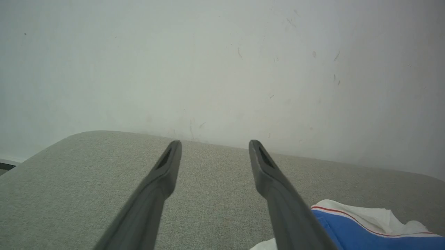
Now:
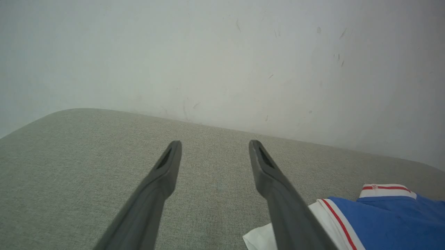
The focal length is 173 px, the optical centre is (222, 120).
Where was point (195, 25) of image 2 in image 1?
[200, 53]
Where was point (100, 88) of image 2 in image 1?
[113, 110]
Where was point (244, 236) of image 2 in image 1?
[250, 249]
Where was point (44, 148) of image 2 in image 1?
[66, 171]
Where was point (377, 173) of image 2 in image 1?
[378, 188]
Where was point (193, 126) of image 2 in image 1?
[200, 146]
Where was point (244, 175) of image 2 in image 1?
[249, 193]
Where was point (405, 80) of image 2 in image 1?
[401, 95]
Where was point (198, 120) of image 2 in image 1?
[204, 139]
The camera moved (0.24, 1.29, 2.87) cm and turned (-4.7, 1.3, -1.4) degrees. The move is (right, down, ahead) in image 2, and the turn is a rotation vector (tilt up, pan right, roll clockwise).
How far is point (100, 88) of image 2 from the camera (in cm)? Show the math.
Match in image 1: (113, 110)
Lens distortion: small
Without the rotation = (113, 110) rotated by (4.7, -1.3, 1.4) degrees = (107, 93)
Shift in x = 107 - 100 = 7 px, too small to triangulate
Depth ≈ 51.9 cm
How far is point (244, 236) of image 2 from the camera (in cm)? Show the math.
Match in image 1: (250, 249)
Lens distortion: small
Without the rotation = (250, 249) rotated by (4.7, -1.3, 1.4) degrees = (242, 228)
Shift in y = 228 - 236 = -8 px, too small to triangulate
Depth ≈ 18.1 cm
